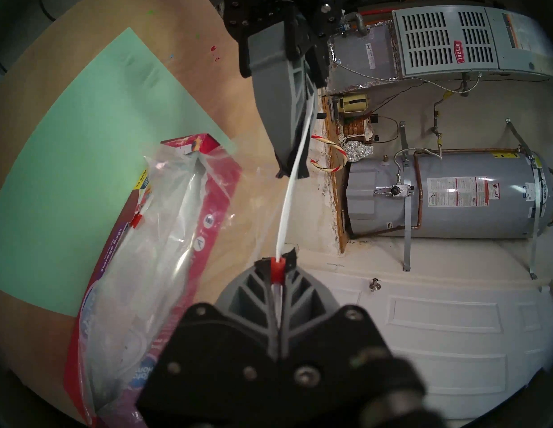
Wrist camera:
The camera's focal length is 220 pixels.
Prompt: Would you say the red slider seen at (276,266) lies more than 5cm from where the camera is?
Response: Yes

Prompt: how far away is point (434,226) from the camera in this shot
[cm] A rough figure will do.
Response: Maybe 138cm.

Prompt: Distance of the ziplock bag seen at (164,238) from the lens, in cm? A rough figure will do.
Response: That's 16cm.

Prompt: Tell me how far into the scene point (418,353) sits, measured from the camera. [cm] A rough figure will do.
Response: Roughly 91cm from the viewpoint.

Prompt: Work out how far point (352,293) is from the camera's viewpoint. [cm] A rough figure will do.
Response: About 137cm.

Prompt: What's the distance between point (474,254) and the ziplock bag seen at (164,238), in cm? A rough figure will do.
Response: Best guess: 188cm.

